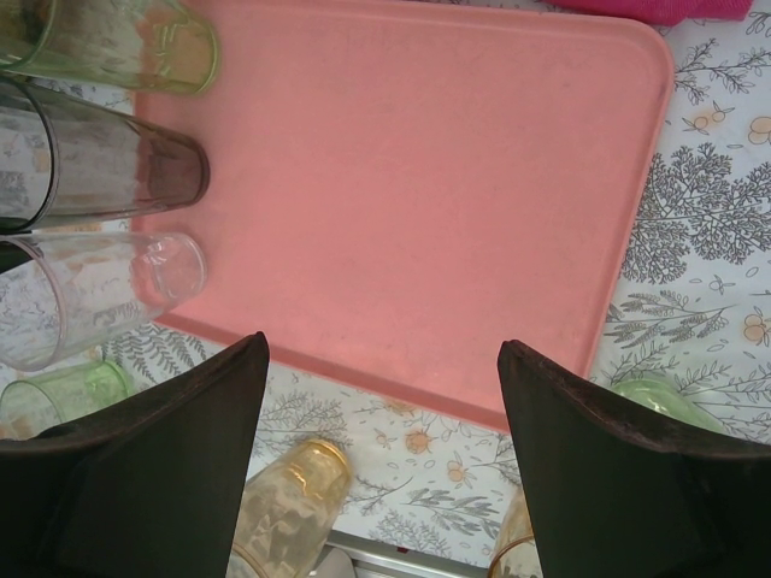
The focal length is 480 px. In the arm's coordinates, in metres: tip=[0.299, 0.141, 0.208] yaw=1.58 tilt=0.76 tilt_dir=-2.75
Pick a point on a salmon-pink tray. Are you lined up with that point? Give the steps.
Salmon-pink tray: at (429, 167)
Going straight down, the gripper lands at: (479, 269)
Offset right in the picture ≈ -0.036 m
Offset up in the picture ≈ 0.069 m
Picture right, in the arm's axes = (cos(yaw), sin(yaw)) = (cos(1.58), sin(1.58)) = (-0.009, 1.000)
Picture up, in the arm's axes = (-sin(yaw), cos(yaw)) = (-1.000, -0.009)
Move = offset right × picture right + offset up × picture up = -0.036 × (-0.009, 1.000) + 0.069 × (-1.000, -0.009) = (-0.069, -0.037) m
Goal = tip + move = (0.299, 0.141) + (-0.069, -0.037) = (0.230, 0.104) m
Distance to move = √((-0.069)² + (-0.037)²) = 0.078 m
Lined up (within 0.02 m)? 0.078 ≥ 0.02, so no
